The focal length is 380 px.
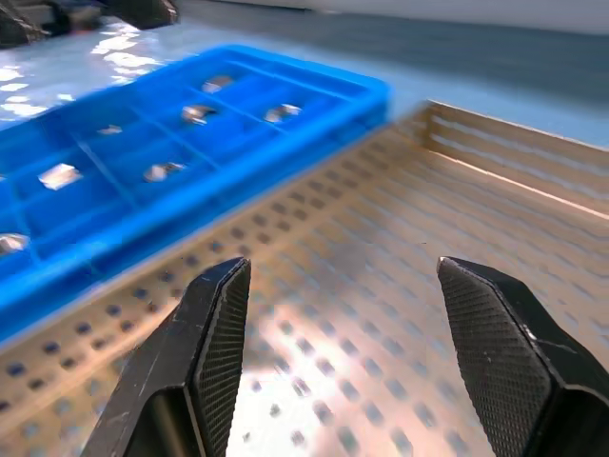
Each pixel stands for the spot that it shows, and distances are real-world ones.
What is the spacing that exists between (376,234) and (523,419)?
0.169 meters

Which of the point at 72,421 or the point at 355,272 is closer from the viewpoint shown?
the point at 72,421

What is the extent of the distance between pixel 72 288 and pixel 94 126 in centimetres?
23.4

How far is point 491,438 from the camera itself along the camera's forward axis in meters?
0.072

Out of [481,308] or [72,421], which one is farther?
[72,421]

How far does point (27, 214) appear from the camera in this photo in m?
0.246

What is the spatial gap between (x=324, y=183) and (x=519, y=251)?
120mm

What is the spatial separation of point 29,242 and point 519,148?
328 millimetres

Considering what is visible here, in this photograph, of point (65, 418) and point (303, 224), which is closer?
point (65, 418)

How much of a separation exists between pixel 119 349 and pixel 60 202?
129mm

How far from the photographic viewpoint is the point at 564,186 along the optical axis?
230 millimetres

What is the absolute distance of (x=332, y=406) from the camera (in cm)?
16.0

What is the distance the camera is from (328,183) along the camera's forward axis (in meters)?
0.241

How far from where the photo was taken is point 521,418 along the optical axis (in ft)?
0.209

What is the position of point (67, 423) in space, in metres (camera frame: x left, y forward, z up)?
(0.101, 0.163, -0.086)

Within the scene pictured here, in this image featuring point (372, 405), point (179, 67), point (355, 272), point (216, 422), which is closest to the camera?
point (216, 422)

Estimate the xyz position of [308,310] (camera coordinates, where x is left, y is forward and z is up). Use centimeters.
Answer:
(-0.6, 19.7, -4.3)

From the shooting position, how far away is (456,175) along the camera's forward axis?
261mm

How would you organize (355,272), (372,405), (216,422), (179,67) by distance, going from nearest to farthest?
1. (216,422)
2. (372,405)
3. (355,272)
4. (179,67)

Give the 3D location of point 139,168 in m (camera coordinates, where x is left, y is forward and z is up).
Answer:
(0.119, 0.282, 0.045)

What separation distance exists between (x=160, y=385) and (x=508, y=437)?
6.2 cm

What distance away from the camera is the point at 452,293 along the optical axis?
9.3cm

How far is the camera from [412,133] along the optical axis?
27.4cm
